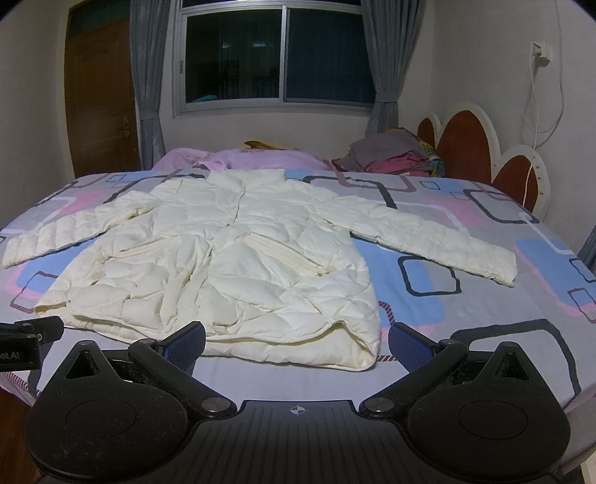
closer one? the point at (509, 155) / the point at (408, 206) the point at (408, 206)
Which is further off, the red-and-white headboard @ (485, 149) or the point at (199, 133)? the point at (199, 133)
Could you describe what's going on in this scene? A cream-colored quilted jacket is spread out on a bed with its sleeves stretched to the sides, and black gripper jaws are visible at the bottom of the view. The bed has a patterned sheet in grey, blue and pink, with folded fabrics piled at the far side. Behind it are a window with grey curtains and a brown door.
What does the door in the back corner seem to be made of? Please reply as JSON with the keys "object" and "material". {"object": "door", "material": "wood"}
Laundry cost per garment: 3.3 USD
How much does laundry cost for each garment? 3.3 USD
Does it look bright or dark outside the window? Dark
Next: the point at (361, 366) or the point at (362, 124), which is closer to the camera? the point at (361, 366)
